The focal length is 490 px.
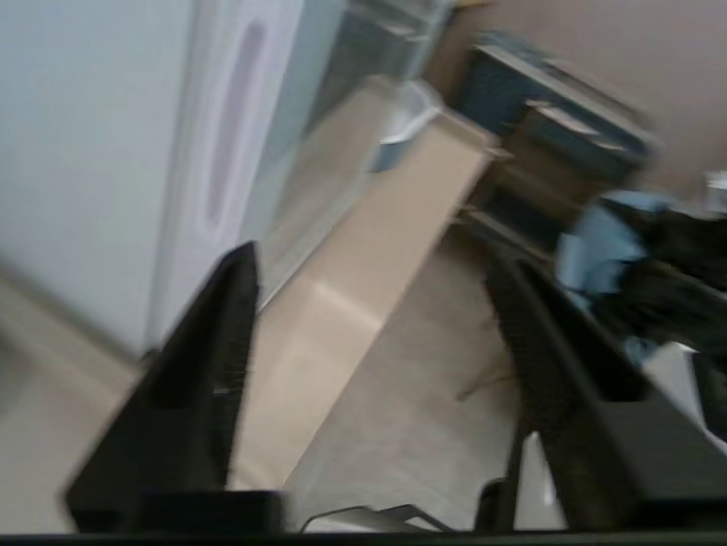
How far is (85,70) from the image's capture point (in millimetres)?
257

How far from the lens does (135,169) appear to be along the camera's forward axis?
28.5 centimetres

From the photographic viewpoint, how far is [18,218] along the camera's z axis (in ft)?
1.16

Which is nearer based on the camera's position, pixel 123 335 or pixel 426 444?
pixel 123 335

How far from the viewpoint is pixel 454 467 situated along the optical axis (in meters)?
1.59

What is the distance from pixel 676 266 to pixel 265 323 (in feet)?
1.70

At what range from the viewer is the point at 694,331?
670 millimetres

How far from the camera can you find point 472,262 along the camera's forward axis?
7.351ft

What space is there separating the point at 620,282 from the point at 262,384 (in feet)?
1.78

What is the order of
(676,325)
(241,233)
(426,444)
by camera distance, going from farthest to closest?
(426,444) > (676,325) > (241,233)

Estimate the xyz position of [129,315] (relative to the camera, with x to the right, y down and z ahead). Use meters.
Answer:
(-0.180, 0.033, 0.367)

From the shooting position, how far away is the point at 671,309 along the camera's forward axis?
0.67 metres

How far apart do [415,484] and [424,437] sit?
0.17 meters

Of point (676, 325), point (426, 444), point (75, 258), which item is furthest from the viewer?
point (426, 444)

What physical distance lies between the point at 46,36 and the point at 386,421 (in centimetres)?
148.1

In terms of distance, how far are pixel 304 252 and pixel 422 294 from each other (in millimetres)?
1521

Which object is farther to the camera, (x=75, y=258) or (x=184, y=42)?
(x=75, y=258)

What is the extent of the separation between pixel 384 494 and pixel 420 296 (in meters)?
0.82

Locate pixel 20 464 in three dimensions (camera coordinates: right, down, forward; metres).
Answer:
(-0.235, 0.131, 0.320)

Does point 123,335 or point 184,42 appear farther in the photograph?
point 123,335

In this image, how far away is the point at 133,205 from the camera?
301mm

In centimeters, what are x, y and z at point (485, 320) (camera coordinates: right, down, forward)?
(50.9, 19.8, 211.4)

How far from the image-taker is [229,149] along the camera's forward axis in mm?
251
